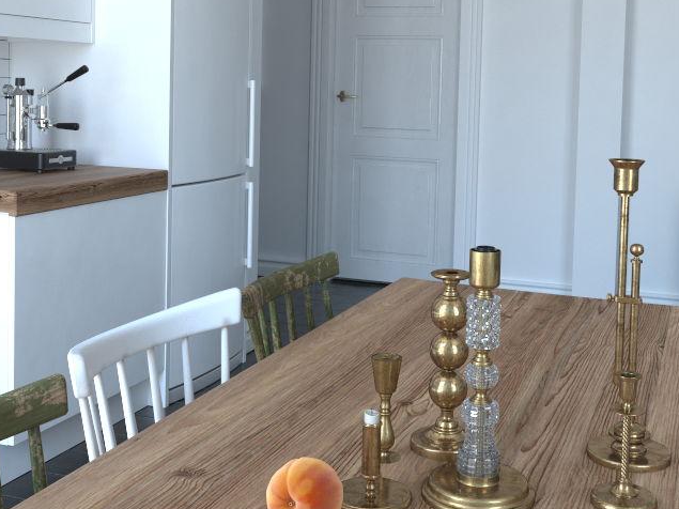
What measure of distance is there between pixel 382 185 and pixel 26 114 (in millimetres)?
2656

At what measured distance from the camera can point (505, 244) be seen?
17.5ft

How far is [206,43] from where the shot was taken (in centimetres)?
355

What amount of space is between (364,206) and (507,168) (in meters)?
0.92

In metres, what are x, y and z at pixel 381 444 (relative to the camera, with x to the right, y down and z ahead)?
(0.06, 0.25, 1.30)

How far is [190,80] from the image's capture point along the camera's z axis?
3.49 metres

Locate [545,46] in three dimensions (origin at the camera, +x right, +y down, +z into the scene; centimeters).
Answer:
(114, -114, 505)

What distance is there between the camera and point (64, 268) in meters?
2.98

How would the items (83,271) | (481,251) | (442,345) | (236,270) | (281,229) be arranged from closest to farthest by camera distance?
(481,251), (442,345), (83,271), (236,270), (281,229)

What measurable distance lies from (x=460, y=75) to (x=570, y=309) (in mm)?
3287

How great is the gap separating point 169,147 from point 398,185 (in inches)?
91.8

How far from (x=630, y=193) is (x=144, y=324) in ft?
2.68

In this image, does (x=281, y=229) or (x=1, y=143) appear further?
(x=281, y=229)

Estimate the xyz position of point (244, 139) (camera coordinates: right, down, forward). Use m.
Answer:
(-0.40, -0.48, 3.94)

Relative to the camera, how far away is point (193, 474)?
4.10 ft

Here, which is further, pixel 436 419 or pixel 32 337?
pixel 32 337

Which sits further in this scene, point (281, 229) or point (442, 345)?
point (281, 229)

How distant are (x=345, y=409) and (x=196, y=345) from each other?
90.9 inches

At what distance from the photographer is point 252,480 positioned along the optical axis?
1235mm

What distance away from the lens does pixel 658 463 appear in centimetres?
127

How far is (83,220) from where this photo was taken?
9.97ft

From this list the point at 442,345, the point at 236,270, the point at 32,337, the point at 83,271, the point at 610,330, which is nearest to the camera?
the point at 442,345

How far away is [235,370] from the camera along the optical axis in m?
4.05
